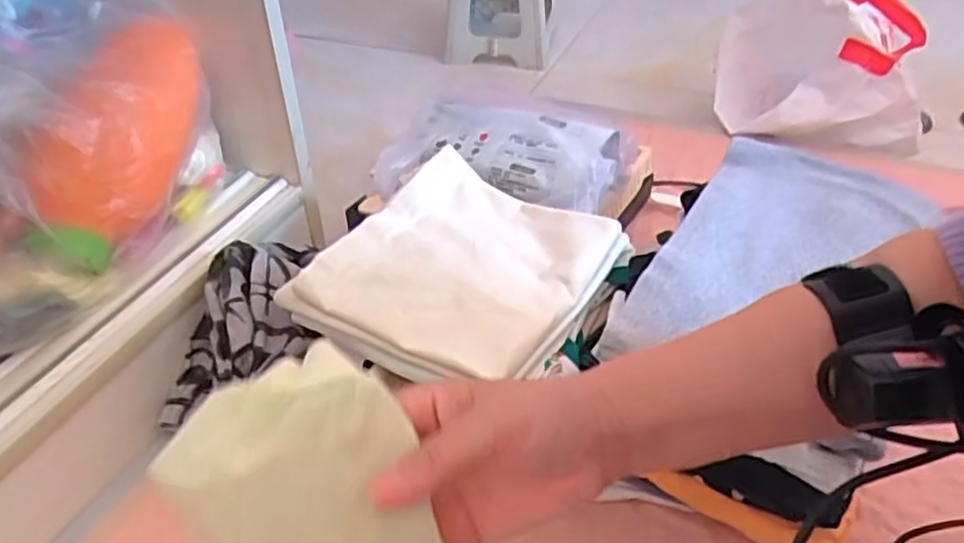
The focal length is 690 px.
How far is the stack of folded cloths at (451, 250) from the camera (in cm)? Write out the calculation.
Endpoints: (275, 299), (627, 239)
Physical size ≈ 28.0 cm
Apparent size = sqrt((627 - 275)^2 + (299 - 239)^2) = 357 px
Depth = focal length * physical size / apparent size = 690 * 28.0 / 357 = 54.1 cm
